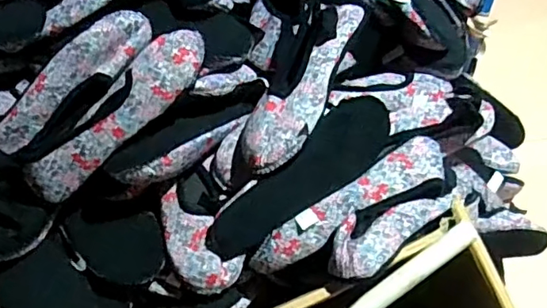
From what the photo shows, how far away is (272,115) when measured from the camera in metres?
0.65

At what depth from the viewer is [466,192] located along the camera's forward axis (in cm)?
68.2

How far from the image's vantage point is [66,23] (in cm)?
70.4

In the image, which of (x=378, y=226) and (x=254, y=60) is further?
(x=254, y=60)

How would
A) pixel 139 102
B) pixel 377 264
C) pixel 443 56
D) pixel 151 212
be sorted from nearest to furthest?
pixel 377 264
pixel 139 102
pixel 151 212
pixel 443 56

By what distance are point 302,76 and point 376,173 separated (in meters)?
0.15

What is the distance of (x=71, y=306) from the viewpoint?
0.66m

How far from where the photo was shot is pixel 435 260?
609mm

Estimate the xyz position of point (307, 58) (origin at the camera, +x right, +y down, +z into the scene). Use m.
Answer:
(0.042, -0.119, 0.680)

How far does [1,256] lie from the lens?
64.4cm

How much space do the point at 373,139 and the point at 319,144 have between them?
8.5 centimetres

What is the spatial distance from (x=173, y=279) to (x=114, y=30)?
11.91 inches

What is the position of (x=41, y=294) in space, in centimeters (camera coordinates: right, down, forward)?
(-27.3, 16.5, 66.1)

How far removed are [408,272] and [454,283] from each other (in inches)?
3.74

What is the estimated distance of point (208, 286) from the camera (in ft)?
2.09

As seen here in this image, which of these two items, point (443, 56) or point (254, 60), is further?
point (443, 56)

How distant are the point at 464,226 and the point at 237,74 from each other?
0.33m

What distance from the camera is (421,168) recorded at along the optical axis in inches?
25.10

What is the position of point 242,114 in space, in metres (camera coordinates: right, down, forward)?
(-0.041, -0.052, 0.727)

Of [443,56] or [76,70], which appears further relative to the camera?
[443,56]

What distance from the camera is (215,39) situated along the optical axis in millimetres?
687

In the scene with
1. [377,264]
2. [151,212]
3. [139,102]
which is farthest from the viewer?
[151,212]

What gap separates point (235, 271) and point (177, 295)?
7.4 centimetres
